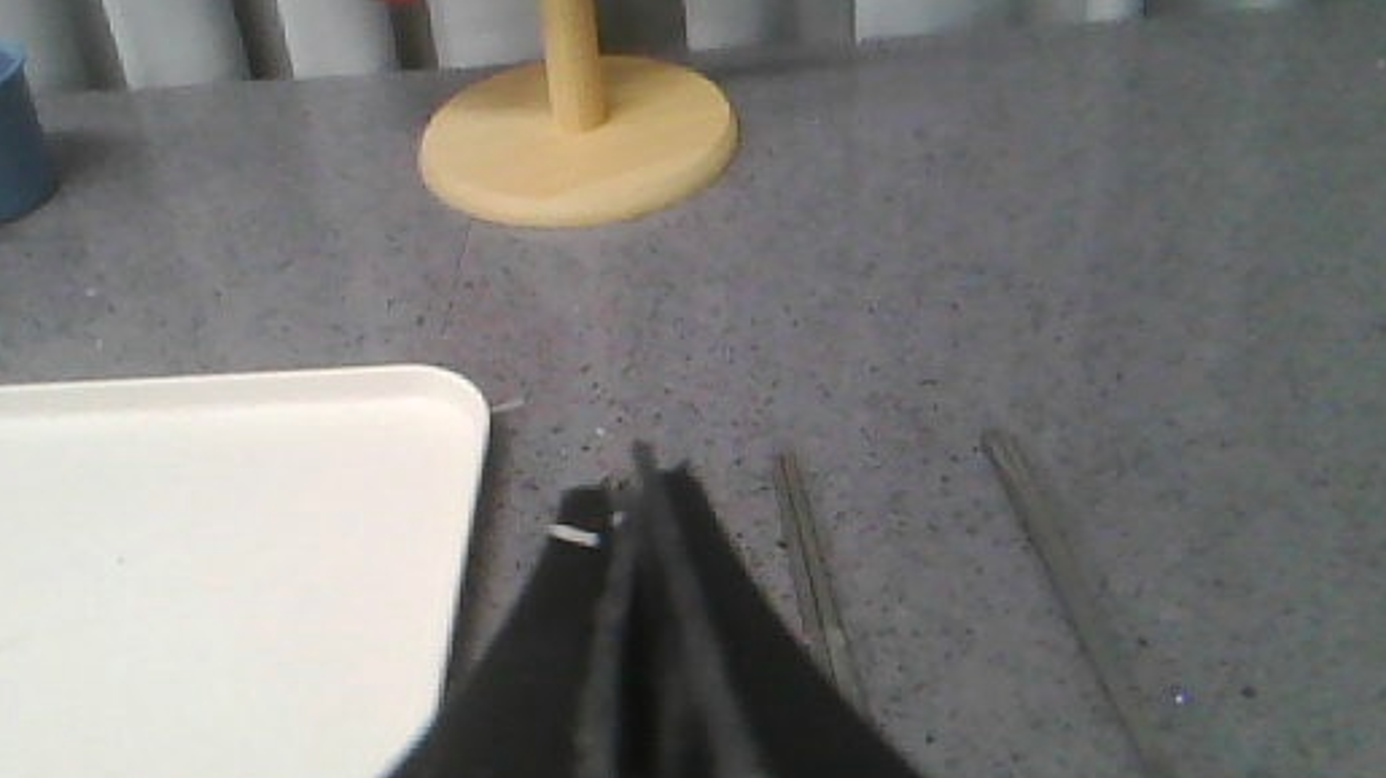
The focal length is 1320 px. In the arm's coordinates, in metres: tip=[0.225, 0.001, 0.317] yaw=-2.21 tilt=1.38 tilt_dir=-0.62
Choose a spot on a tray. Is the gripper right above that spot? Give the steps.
Tray: pixel (103, 636)
Going straight down, the gripper lands: below the image
Gap right in the image ≈ -0.183 m
Gap up in the image ≈ 0.188 m
Image right, in the arm's axes = (cos(yaw), sin(yaw)) = (cos(-2.21), sin(-2.21)) = (-0.597, -0.803)
Image up, in the arm's axes = (-sin(yaw), cos(yaw)) = (0.803, -0.597)
Move = gap right × image right + gap up × image up = -0.183 × (-0.597, -0.803) + 0.188 × (0.803, -0.597) = (0.260, 0.035) m
New position = tip + move = (0.225, 0.001) + (0.260, 0.035) = (0.485, 0.036) m
Distance to move = √(0.260² + 0.035²) = 0.262 m
Lined up (within 0.02 m)? 0.262 ≥ 0.02, so no
